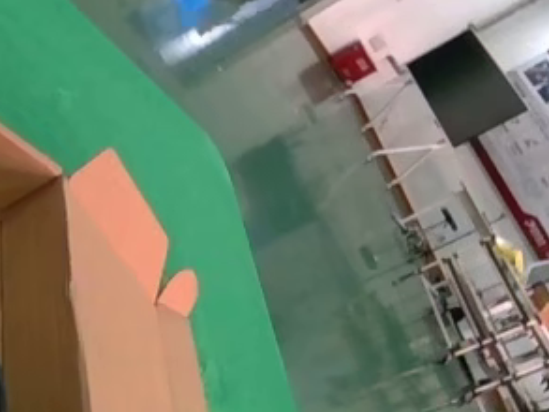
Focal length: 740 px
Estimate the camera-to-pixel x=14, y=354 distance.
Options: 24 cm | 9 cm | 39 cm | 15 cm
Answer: 39 cm
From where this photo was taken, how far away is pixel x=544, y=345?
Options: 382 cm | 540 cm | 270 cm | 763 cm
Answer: 540 cm
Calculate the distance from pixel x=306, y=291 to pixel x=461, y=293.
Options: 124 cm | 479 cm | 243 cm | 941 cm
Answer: 243 cm
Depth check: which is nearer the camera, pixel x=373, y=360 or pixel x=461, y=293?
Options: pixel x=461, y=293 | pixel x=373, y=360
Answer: pixel x=373, y=360
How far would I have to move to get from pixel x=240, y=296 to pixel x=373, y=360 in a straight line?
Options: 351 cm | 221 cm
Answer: 351 cm
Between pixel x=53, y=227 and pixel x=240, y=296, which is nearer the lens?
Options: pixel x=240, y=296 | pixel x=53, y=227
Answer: pixel x=53, y=227
